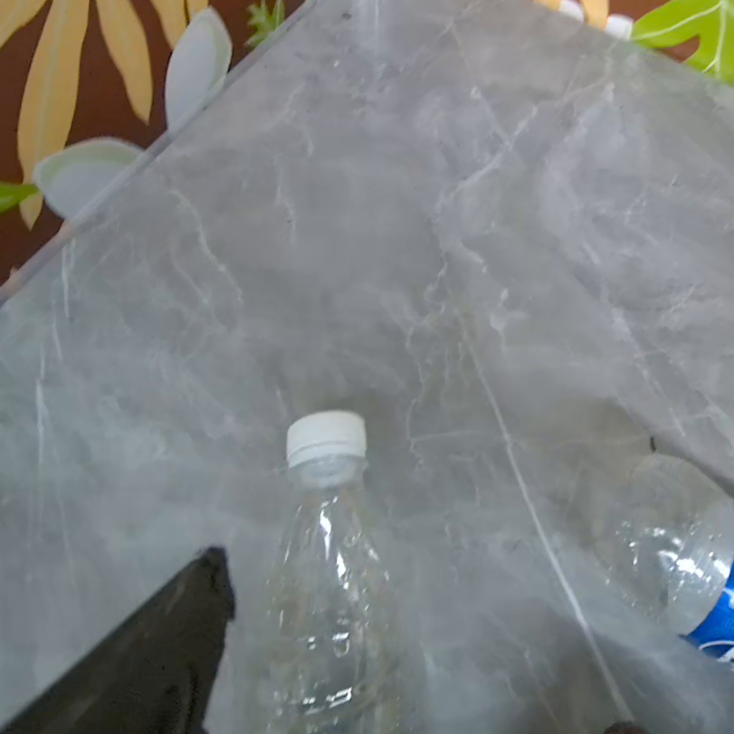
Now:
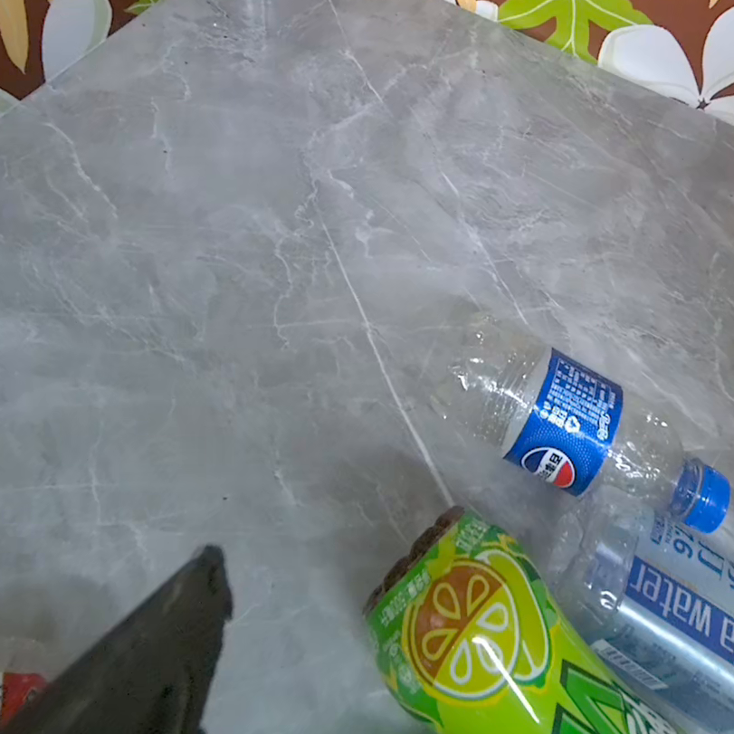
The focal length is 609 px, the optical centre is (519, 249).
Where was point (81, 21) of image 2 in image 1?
[203, 62]
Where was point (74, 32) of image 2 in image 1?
[196, 73]
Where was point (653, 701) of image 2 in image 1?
out of view
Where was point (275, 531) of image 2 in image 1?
[416, 708]
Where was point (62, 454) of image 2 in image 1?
hidden
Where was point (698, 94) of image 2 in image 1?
out of view
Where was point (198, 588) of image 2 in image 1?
on the gripper
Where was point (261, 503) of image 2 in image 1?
[399, 670]
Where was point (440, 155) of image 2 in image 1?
[578, 216]
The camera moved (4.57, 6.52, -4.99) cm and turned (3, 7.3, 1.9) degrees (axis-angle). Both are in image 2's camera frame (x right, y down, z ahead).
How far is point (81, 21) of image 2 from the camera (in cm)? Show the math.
Match in image 1: (203, 62)
Lens distortion: small, but non-square pixels can throw off triangulation
Depth by eye ≈ 45.2 cm
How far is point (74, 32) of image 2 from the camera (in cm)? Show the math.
Match in image 1: (196, 73)
Lens distortion: small, but non-square pixels can throw off triangulation
Depth by eye ≈ 45.1 cm
